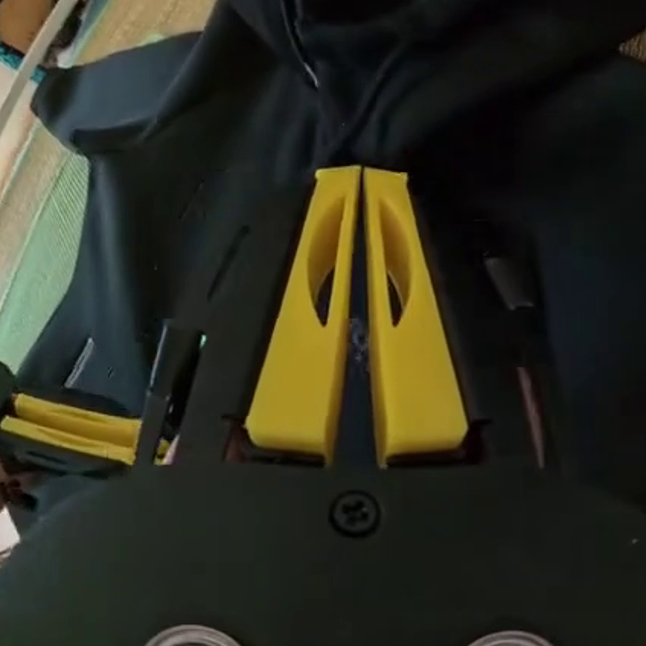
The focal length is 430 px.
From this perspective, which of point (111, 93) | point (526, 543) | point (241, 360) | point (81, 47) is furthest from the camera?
point (81, 47)

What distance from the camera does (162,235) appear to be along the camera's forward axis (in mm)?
320

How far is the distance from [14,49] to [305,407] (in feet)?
7.81

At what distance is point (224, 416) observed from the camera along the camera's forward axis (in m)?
0.07

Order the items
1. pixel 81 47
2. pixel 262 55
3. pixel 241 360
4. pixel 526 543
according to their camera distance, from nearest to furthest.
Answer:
1. pixel 526 543
2. pixel 241 360
3. pixel 262 55
4. pixel 81 47

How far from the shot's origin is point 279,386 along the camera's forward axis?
73 millimetres

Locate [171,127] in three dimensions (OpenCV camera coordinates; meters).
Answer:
(-0.132, -0.156, 0.322)

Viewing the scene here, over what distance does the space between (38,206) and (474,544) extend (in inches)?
28.93

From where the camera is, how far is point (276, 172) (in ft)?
0.84

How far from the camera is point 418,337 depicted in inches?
3.07

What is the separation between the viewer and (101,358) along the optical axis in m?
0.36

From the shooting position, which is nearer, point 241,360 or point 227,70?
point 241,360

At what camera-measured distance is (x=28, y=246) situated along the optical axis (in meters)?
0.59

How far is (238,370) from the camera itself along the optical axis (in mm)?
74

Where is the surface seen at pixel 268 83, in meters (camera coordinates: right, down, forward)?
(-0.043, -0.172, 0.277)

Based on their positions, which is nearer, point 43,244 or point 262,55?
point 262,55

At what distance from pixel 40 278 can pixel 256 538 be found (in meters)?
0.61

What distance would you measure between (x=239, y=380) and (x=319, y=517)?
2.8 centimetres

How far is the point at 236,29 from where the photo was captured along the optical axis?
281mm

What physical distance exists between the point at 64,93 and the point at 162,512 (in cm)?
76.6

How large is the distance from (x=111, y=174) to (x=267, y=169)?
7.06 inches

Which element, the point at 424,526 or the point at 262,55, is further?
the point at 262,55

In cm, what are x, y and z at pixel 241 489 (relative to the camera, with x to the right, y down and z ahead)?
(-1.1, 2.3, 5.7)
